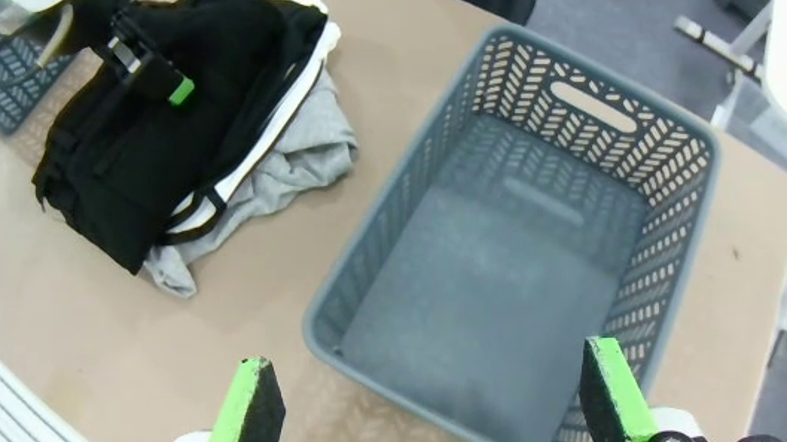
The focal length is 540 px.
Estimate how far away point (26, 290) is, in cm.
41.1
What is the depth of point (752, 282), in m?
0.517
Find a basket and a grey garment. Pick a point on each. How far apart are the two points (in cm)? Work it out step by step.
Basket: pixel (533, 228), depth ≈ 49.8 cm
Grey garment: pixel (314, 151), depth ≈ 46.8 cm
Offset in the image plane ≈ 20.9 cm
Depth offset = 49.8 − 46.8 = 3.0 cm
Distance = √(offset in the image plane² + depth offset²) = √(20.9² + 3.0²) = 21.1 cm
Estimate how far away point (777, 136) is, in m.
1.647
